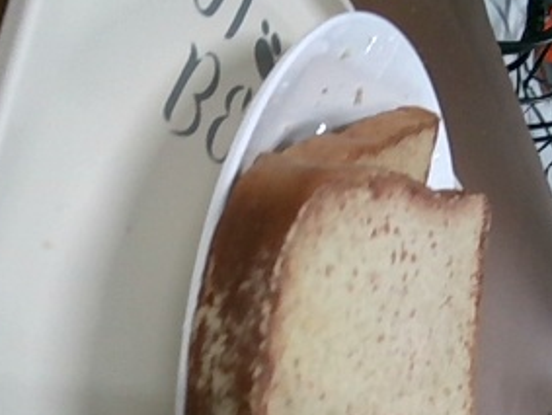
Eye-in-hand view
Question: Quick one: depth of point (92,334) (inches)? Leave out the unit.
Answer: 7.4

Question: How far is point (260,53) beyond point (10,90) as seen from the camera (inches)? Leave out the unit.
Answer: 3.9

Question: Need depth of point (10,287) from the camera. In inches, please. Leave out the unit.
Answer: 6.5

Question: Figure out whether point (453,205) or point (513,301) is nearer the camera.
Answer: point (453,205)

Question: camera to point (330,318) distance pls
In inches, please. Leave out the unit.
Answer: 7.1

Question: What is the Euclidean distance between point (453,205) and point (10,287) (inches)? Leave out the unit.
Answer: 5.4

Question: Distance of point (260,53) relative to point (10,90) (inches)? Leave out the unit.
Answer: 4.5

